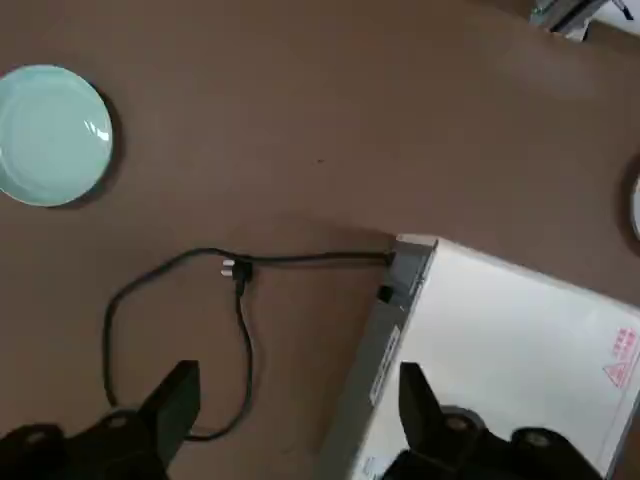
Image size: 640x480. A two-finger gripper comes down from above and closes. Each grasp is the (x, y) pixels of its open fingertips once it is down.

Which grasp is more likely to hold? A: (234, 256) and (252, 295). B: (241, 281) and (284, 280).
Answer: A

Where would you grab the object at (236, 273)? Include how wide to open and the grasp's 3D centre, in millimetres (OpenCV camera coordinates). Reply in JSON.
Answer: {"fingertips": [[223, 269], [258, 287]], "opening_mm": 52, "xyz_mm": [-109, 44, 523]}

